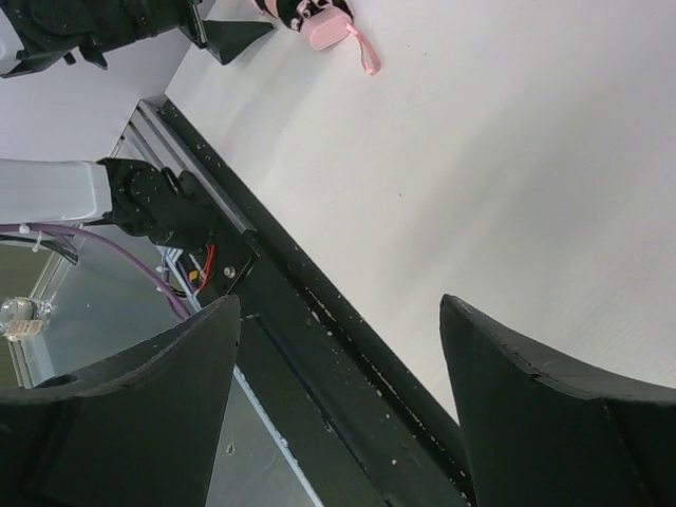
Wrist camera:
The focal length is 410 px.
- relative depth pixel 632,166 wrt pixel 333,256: -137 millimeters
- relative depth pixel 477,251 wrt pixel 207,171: -229 millimeters
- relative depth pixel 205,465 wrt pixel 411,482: -238 millimeters
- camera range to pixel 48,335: 789 millimeters
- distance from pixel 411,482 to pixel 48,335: 757 millimeters
